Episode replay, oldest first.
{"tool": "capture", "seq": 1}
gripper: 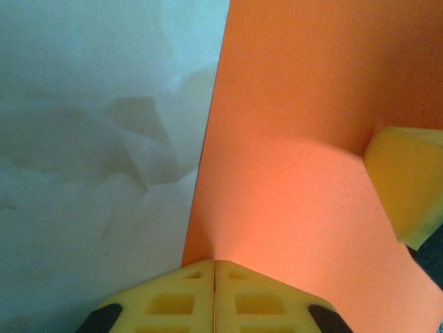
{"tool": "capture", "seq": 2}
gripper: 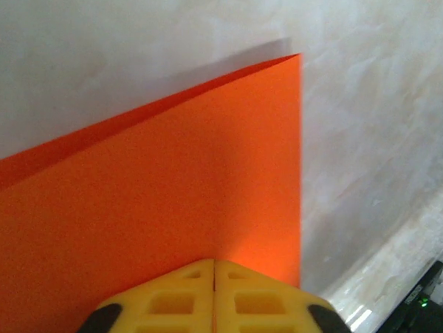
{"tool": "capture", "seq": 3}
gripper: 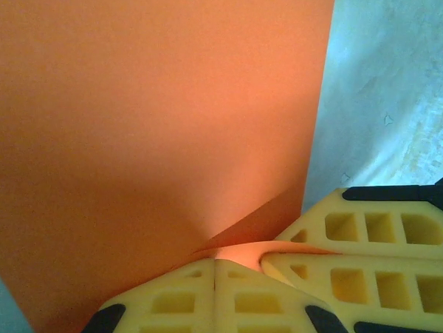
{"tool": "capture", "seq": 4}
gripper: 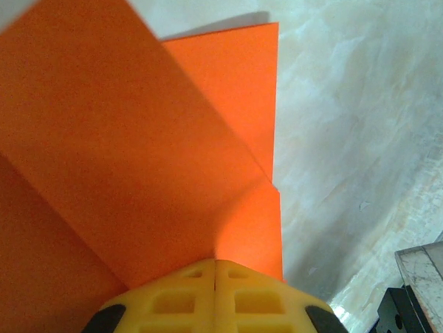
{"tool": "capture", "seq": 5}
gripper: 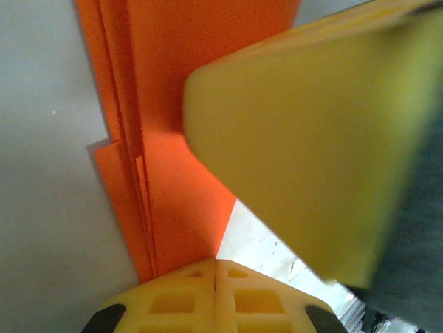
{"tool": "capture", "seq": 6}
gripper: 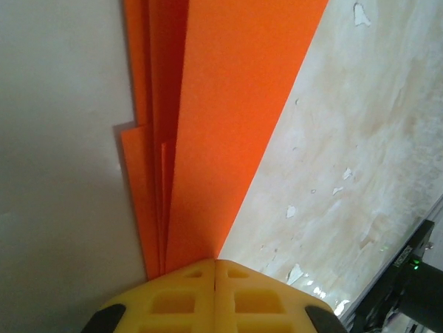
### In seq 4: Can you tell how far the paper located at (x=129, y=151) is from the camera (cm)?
6.1

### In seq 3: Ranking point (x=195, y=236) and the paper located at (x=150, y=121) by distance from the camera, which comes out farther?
point (x=195, y=236)

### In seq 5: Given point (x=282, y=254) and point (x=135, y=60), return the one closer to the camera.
point (x=135, y=60)

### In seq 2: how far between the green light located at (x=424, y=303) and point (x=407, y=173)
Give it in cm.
29.3

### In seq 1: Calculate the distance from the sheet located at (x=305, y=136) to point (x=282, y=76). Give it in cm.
2.2

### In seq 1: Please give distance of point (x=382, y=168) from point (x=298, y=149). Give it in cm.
3.1

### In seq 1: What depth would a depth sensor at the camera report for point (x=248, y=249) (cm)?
9.5

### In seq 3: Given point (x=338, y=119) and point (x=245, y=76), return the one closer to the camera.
point (x=245, y=76)

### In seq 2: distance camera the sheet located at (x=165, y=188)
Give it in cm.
7.5

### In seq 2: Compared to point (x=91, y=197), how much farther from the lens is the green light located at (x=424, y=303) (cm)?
33.4

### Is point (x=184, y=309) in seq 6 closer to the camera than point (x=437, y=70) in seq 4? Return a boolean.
True

